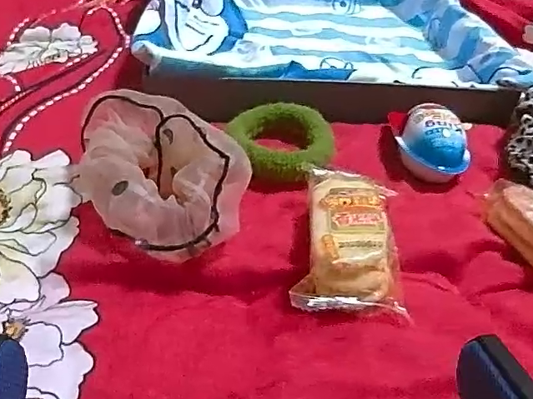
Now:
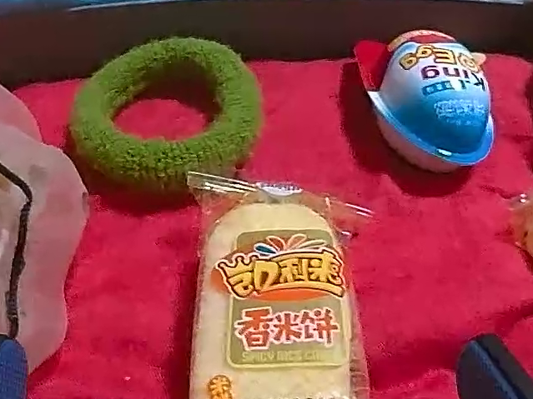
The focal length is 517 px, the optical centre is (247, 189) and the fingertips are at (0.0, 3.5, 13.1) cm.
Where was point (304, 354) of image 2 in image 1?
[366, 227]
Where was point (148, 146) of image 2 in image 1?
[275, 152]
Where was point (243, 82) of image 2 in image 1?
[324, 128]
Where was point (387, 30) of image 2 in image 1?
[409, 105]
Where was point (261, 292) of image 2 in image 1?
[343, 208]
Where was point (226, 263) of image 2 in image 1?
[325, 198]
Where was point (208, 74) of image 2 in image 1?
[303, 124]
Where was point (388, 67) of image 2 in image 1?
[407, 123]
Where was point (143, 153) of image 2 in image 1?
[274, 156]
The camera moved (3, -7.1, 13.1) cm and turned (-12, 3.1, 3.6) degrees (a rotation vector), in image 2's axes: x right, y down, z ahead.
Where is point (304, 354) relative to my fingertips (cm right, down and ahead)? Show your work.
In image 1: (366, 227)
Lens distortion: small
Corrected for the turn = (366, 227) rotated by (12, -3.1, -3.6) degrees = (336, 112)
Shift in y = 112 − 354 = -242 px
Pixels from centre = 112 − 189 = -77 px
Depth = (focal length × move down − pixels from centre × move ahead) ÷ shift = (517 × (-7.1) − (-77) × 13.1) ÷ (-242) = (-3670.7 − (-1008.7)) ÷ (-242) = -2662 ÷ (-242) = 11.0 cm
Right of the camera ≈ 1.3 cm
Down from the camera ≈ 3.7 cm
Offset = (right, down, depth) − fingertips = (1.3, 3.7, 11.0) − (0.0, 3.5, 13.1) = (1.3, 0.2, -2.1) cm
Is that point where the fingertips would close? yes
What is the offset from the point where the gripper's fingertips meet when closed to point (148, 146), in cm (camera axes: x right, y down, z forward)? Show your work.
In image 1: (275, 152)
Lens distortion: small
Corrected for the turn = (275, 152) rotated by (12, -3.1, -3.6) degrees = (241, 39)
Shift in y = 39 − 146 = -107 px
Pixels from centre = 39 − 189 = -150 px
Depth = (focal length × move down − pixels from centre × move ahead) ÷ shift = (517 × (-7.1) − (-150) × 13.1) ÷ (-107) = (-3670.7 − (-1965)) ÷ (-107) = -1705.7 ÷ (-107) = 15.9 cm
Right of the camera = (x − centre x) × depth ÷ focal length = (148 − 247) × 15.9 ÷ 517 = -3.0 cm
Down from the camera = (y − centre y) × depth ÷ focal length = (146 − 189) × 15.9 ÷ 517 = -1.3 cm
Offset = (right, down, depth) − fingertips = (-3.0, -1.3, 15.9) − (0.0, 3.5, 13.1) = (-3.0, -4.8, 2.8) cm
Is that point where the fingertips would close? no
